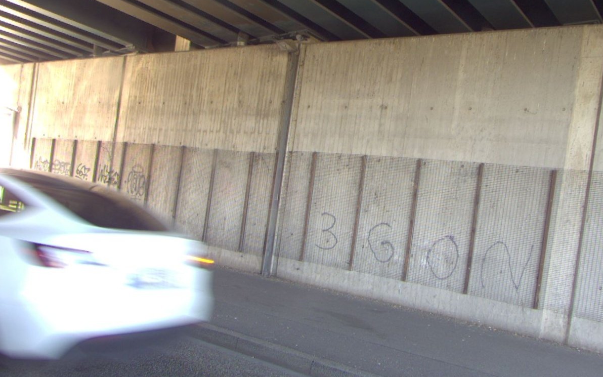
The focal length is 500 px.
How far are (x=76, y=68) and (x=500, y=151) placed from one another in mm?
11832

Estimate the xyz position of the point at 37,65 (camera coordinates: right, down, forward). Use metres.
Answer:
(-7.85, -3.52, 15.78)

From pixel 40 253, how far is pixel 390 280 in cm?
599

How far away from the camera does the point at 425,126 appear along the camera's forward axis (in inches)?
330

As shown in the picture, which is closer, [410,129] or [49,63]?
[410,129]

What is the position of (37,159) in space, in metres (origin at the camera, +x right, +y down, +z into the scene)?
(-7.63, -0.77, 15.16)

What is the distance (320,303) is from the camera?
7.78 m

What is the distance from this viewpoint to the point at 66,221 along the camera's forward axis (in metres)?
3.70

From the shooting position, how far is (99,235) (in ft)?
11.8

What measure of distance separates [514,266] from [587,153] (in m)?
1.88

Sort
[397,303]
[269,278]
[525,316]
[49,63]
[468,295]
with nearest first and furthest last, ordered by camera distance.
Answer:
[525,316] → [468,295] → [397,303] → [269,278] → [49,63]

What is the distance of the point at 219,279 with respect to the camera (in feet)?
14.6

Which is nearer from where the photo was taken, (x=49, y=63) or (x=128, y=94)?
(x=128, y=94)

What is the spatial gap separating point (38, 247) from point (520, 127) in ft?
21.7

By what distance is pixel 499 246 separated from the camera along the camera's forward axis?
7.46 meters

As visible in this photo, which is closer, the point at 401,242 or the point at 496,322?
the point at 496,322

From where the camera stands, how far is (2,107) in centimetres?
1662

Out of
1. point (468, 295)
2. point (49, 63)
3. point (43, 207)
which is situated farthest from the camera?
point (49, 63)

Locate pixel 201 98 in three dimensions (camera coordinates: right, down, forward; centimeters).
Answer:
(-221, -193, 1152)

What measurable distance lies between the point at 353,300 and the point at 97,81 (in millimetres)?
9510

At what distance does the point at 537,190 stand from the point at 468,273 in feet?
5.24

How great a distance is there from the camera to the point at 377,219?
28.6 feet

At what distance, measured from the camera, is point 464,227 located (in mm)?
7808
